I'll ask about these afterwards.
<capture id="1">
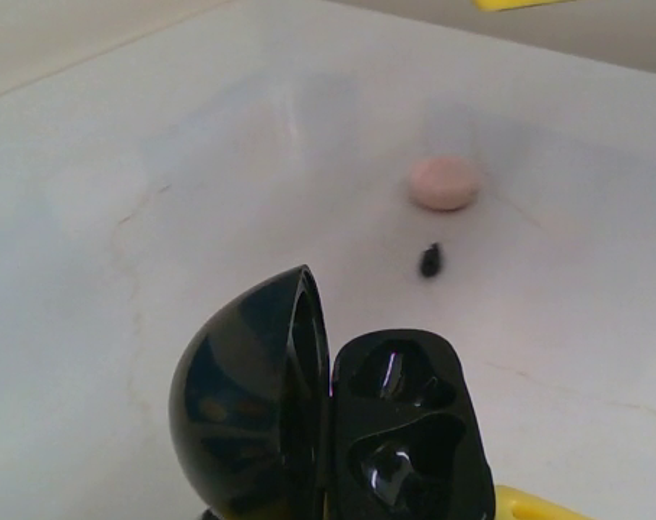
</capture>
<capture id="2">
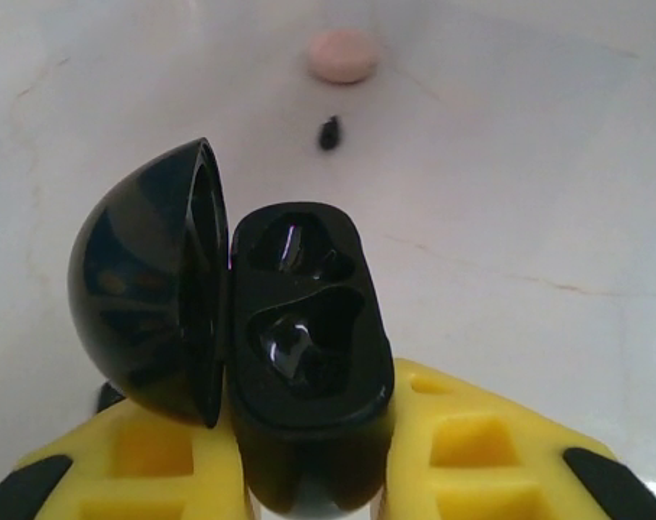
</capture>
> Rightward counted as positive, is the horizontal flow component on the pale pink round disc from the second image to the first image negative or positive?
positive
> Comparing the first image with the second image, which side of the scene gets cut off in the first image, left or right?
right
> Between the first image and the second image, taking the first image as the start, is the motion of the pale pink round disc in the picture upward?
yes
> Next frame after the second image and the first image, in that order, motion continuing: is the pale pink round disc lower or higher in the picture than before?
lower
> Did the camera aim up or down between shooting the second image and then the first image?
up
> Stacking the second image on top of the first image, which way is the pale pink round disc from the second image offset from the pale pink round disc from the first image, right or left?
left
